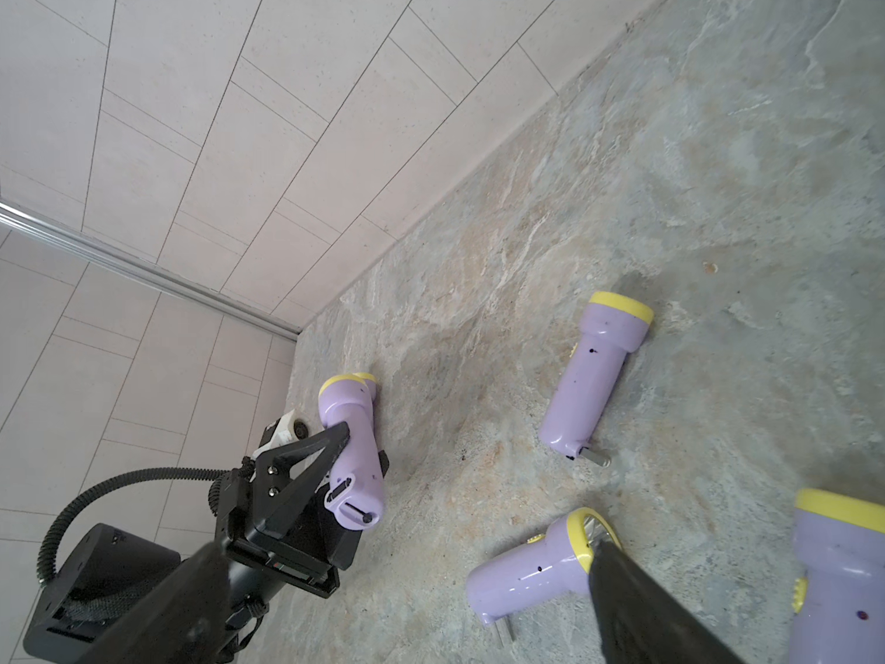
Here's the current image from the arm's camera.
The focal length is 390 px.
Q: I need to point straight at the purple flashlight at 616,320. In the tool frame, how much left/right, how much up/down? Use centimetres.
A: right: 15.7 centimetres / down: 3.3 centimetres
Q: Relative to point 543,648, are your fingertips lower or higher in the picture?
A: higher
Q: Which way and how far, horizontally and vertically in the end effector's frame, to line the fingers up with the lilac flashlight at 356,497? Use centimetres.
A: left: 3.3 centimetres / down: 11.9 centimetres
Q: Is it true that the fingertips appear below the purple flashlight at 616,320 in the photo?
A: yes
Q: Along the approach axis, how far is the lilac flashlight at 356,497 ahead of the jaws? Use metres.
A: around 0.127 metres
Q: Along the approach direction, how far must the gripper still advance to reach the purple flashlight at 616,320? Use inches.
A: around 8.0 inches
